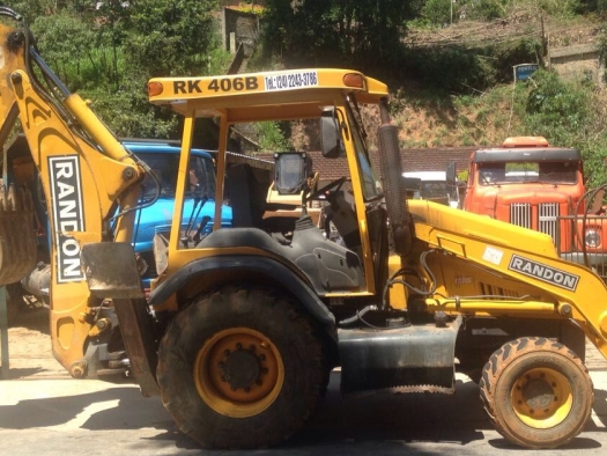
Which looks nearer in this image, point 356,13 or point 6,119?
point 6,119

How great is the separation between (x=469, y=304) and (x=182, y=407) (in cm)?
235

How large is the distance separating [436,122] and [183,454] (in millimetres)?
32504

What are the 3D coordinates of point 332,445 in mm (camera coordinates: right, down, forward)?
(223, 1668, 6931)

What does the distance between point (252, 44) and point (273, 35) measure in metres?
2.04

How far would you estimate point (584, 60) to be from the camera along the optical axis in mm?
36068

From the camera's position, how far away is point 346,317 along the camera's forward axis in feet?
23.2

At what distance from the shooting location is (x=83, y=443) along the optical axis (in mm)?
7351

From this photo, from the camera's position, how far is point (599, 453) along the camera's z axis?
658cm

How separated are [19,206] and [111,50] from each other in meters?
26.5

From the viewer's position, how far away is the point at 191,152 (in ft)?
23.9

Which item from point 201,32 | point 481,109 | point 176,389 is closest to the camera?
point 176,389

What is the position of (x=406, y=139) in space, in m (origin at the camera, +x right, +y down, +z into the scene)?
(4.28, -3.68, 37.42)

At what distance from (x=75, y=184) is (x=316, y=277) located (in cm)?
203

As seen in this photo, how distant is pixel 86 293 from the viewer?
7091mm

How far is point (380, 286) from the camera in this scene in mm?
7036

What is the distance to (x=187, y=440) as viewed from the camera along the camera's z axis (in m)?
7.19

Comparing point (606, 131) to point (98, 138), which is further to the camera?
point (606, 131)

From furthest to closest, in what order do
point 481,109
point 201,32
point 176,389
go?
point 481,109
point 201,32
point 176,389

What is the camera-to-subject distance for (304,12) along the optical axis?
38.1m

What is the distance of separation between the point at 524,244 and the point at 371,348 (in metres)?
1.48

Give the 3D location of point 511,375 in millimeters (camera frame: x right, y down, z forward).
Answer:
(1526, 1081, 6565)

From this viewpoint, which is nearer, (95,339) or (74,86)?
(95,339)
